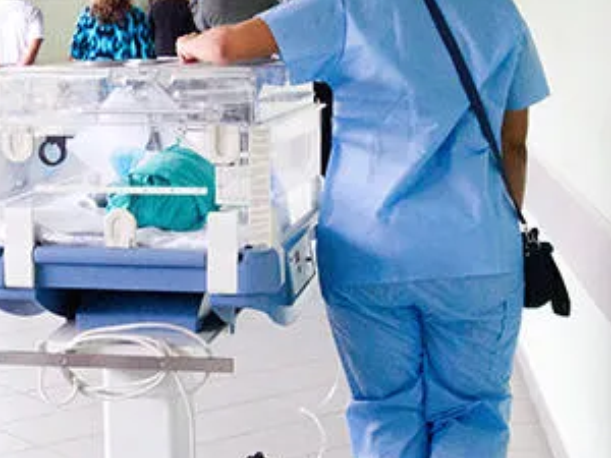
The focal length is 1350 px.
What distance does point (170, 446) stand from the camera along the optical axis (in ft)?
8.73

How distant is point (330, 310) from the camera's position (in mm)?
2978

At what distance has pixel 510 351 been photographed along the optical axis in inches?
118

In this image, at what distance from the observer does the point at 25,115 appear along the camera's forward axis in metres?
2.73

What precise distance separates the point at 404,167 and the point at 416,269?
211mm

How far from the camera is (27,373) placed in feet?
16.9

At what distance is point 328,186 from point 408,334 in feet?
1.17

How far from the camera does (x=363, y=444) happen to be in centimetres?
303

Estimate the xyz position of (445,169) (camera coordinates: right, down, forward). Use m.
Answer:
(0.28, -0.12, 2.85)

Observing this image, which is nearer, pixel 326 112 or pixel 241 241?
pixel 241 241

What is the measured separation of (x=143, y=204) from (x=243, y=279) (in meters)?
0.27

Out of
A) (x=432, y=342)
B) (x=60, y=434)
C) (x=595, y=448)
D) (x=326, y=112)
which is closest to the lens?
(x=432, y=342)

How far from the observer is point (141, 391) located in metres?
2.57

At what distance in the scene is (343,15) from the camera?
2771 mm

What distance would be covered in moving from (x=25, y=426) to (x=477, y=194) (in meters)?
2.23

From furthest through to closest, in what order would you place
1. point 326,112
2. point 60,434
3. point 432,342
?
point 326,112 > point 60,434 > point 432,342

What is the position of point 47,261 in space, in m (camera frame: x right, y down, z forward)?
(-0.48, 0.06, 2.47)

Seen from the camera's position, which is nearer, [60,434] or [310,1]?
[310,1]

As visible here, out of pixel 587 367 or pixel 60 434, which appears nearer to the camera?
pixel 587 367

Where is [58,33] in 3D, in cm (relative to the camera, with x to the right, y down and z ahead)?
(-262, -208, 1412)

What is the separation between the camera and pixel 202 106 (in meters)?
2.80

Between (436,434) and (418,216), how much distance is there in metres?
0.51

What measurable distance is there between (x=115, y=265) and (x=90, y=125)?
0.40 m
